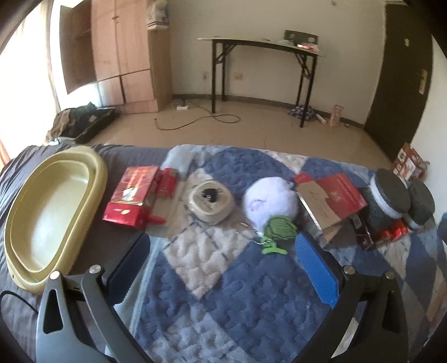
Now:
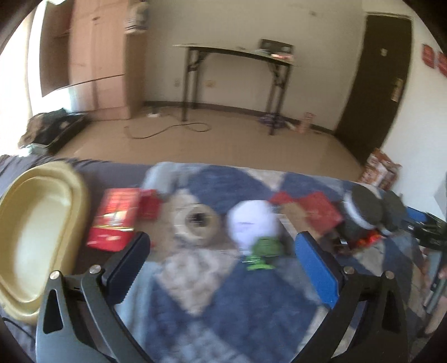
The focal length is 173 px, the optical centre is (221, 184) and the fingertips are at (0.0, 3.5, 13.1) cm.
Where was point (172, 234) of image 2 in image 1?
[186, 211]
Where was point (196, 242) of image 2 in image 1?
[208, 219]
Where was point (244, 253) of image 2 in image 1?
[260, 235]
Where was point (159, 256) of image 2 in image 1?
[170, 232]
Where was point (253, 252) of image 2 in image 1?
[268, 233]
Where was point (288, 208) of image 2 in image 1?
[307, 187]
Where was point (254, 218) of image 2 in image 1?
[268, 195]
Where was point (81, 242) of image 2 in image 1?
[95, 217]
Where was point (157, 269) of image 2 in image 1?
[165, 245]
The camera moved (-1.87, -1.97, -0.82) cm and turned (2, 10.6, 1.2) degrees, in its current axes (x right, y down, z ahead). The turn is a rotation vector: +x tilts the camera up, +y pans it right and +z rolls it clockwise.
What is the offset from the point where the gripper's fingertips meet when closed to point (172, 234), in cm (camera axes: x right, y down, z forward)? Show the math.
In image 1: (186, 211)
Lens distortion: too large to triangulate
Depth: about 19.6 cm
Right of the camera: about -5.9 cm
Down from the camera: about 6.0 cm
Offset = (right, down, depth) - fingertips = (-5.9, 6.0, 19.6) - (0.0, 3.5, 13.1) = (-5.9, 2.5, 6.5) cm
Between the fingers? no
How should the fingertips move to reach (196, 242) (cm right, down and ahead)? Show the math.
In image 1: (208, 219)
Lens distortion: small
Corrected for the turn = (208, 219) rotated by (-2, -10.6, -1.2) degrees = (176, 227)
Shift in x = 176 - 196 = -20 px
Pixels from centre = 176 - 221 = -45 px
Depth = (focal length * move right - pixels from centre * move ahead) / shift = (173 * (-1.87) - (-45) * (-0.82)) / (-20) = (-323.51 - 36.9) / (-20) = -360.41 / (-20) = 18.0 cm
Right of the camera: about -2.8 cm
Down from the camera: about 6.4 cm
Offset = (right, down, depth) - fingertips = (-2.8, 6.4, 18.0) - (0.0, 3.5, 13.1) = (-2.8, 2.9, 4.9) cm
Between the fingers? no
